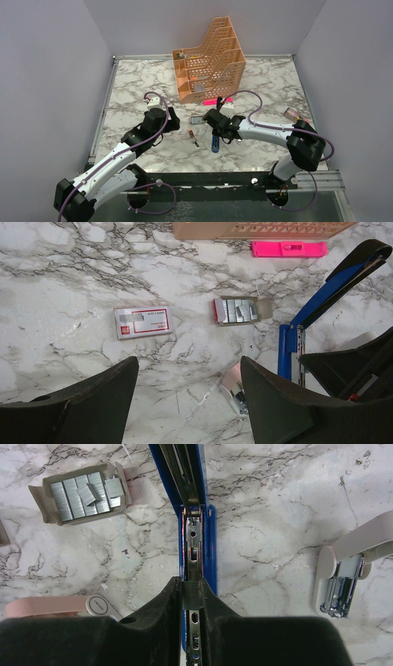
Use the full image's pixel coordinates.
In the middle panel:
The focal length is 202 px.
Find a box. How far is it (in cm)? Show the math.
Pixel: (142, 321)
Edge pixels: (116, 324), (170, 317)
Apparent size = √((170 − 116)² + (324 − 317)²) = 54 px
Actual size ≈ 6.6 cm
Distance from the camera = focal length × actual size ÷ apparent size = 202 × 6.6 ÷ 54 = 24.7 cm
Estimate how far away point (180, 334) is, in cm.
27.9
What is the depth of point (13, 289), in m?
0.218
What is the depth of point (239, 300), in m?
0.308
